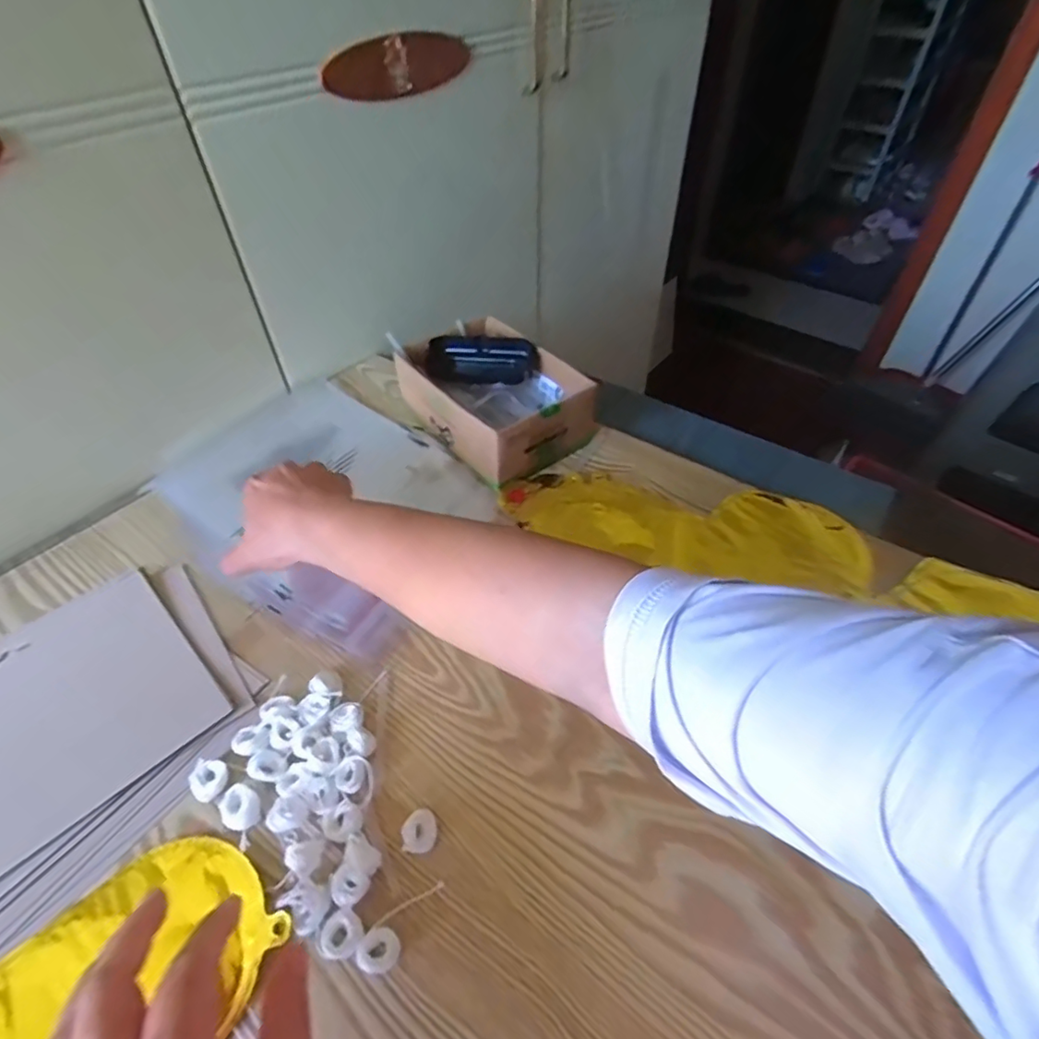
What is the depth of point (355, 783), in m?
0.34
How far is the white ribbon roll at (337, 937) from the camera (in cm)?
29.5
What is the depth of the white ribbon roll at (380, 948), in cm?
29.5
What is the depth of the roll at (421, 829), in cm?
33.1
